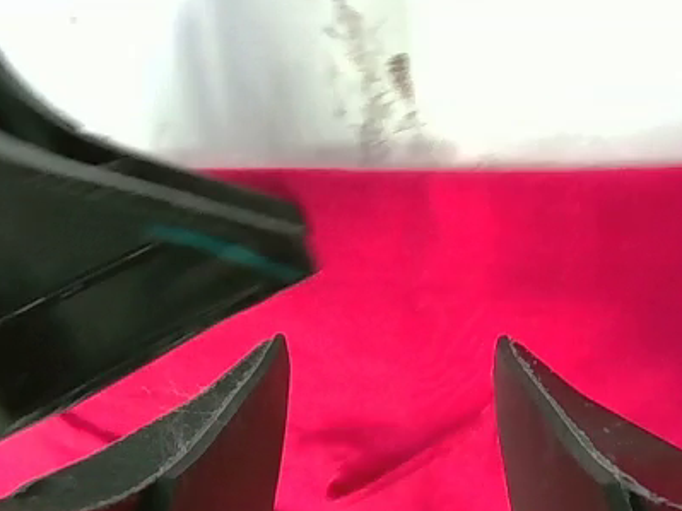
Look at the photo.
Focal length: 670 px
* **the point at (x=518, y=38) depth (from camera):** 17.2 centimeters.
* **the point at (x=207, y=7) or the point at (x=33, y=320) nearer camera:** The point at (x=33, y=320).
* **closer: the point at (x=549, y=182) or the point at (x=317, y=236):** The point at (x=549, y=182).
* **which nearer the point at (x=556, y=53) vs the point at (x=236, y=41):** The point at (x=556, y=53).
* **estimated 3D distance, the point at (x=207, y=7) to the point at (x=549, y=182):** 14.9 centimeters.
